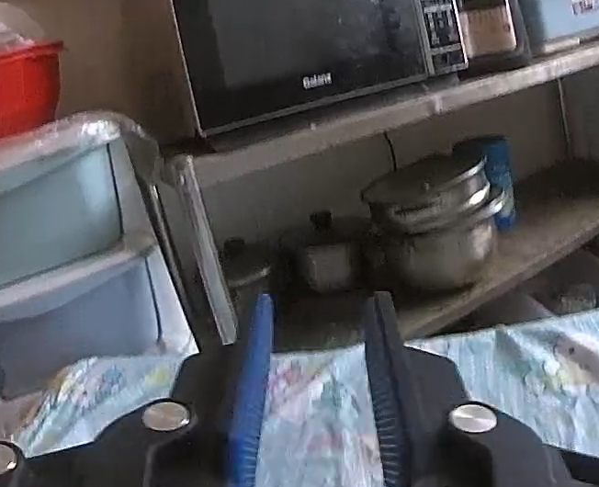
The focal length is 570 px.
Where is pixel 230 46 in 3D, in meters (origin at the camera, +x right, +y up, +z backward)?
(-0.093, 0.258, -0.709)

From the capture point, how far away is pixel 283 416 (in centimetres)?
51.8

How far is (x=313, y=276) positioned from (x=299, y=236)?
83mm

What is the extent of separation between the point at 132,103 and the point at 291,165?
353 mm

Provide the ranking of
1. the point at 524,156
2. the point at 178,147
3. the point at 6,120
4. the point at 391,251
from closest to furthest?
the point at 6,120 → the point at 178,147 → the point at 391,251 → the point at 524,156

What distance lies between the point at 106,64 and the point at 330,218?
519 mm

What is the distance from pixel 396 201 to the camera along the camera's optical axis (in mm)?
924

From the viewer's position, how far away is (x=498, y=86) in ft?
2.888

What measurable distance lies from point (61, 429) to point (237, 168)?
0.388 metres

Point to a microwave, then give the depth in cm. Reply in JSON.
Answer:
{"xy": [304, 27], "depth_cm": 74.9}

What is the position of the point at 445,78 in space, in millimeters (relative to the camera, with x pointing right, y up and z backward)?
(240, 268, -879)

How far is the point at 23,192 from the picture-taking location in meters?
0.645

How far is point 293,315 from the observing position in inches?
40.18

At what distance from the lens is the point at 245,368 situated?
0.102m

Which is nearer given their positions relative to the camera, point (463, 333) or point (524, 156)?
point (463, 333)

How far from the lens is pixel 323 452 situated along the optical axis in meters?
0.455

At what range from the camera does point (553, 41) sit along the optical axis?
1029 millimetres

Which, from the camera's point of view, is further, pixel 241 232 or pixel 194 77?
pixel 241 232
